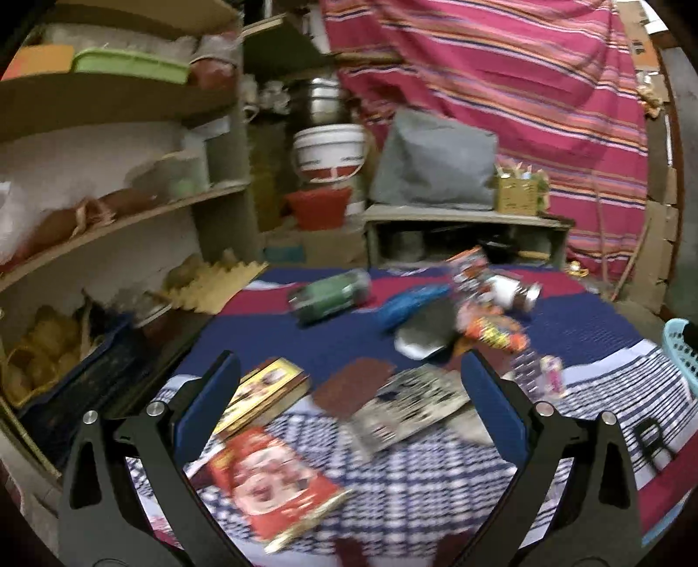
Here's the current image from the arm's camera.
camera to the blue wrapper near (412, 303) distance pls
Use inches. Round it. 14
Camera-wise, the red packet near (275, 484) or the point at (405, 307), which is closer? red packet near (275, 484)
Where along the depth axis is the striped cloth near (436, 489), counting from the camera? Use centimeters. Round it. 16
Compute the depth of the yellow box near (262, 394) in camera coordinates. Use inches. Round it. 10
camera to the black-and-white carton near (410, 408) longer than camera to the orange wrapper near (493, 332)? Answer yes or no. no
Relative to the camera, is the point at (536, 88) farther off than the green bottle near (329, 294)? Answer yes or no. yes
